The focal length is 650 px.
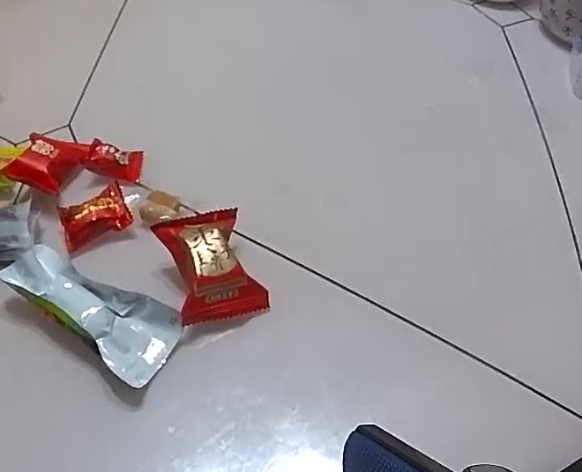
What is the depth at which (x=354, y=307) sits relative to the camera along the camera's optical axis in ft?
1.234

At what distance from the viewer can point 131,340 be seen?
0.347 meters

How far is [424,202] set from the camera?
43.1 cm

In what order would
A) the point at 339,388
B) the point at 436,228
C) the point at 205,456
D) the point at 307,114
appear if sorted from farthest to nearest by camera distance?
1. the point at 307,114
2. the point at 436,228
3. the point at 339,388
4. the point at 205,456

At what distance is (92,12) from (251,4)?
16.1cm

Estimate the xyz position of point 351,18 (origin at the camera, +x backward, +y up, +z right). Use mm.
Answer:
(-587, 199, 62)

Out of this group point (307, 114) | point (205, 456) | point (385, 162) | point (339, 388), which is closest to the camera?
point (205, 456)

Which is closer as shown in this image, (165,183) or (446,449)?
(446,449)

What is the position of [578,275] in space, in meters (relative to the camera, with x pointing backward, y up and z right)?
(-0.391, -0.022, 0.185)

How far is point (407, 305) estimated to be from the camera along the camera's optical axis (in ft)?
1.235

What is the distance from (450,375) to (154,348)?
163mm

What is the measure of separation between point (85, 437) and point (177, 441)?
0.049 meters

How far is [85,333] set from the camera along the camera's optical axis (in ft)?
1.095

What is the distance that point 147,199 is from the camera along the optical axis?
0.415m

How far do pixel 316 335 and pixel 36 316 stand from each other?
16.5 centimetres

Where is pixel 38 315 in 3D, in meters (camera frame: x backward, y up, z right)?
(-0.370, -0.048, -0.149)

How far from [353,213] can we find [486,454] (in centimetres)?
17.6

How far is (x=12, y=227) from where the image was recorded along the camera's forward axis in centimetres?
38.9

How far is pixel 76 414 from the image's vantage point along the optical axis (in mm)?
327

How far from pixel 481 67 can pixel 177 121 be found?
0.261 m

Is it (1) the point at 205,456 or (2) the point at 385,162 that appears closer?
(1) the point at 205,456

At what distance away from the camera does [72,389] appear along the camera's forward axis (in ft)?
1.109

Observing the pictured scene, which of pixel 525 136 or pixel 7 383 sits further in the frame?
pixel 525 136
